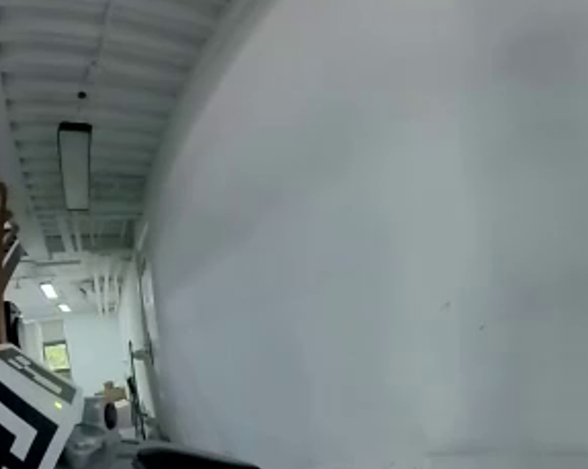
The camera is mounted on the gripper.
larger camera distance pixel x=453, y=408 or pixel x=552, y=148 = pixel x=453, y=408
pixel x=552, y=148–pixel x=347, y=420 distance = 64 centimetres
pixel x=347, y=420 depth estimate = 59 centimetres
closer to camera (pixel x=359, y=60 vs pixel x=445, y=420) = pixel x=445, y=420
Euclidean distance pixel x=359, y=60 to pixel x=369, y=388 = 69 centimetres
